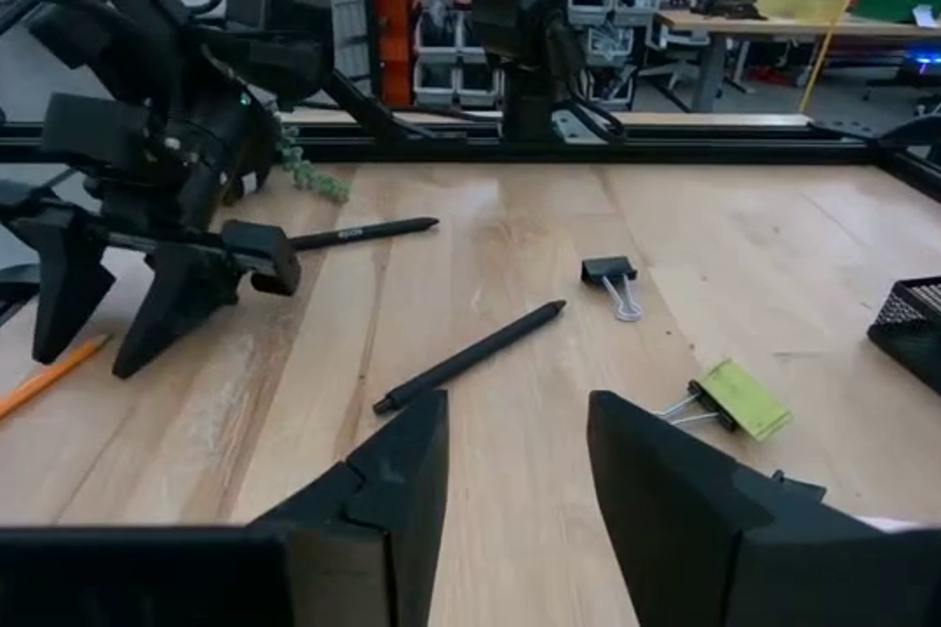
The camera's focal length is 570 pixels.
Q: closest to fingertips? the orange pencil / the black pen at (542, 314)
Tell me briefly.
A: It would be the black pen.
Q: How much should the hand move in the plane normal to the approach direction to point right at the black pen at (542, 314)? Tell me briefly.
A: You'd move 3.8 cm to the right and 6.5 cm down.
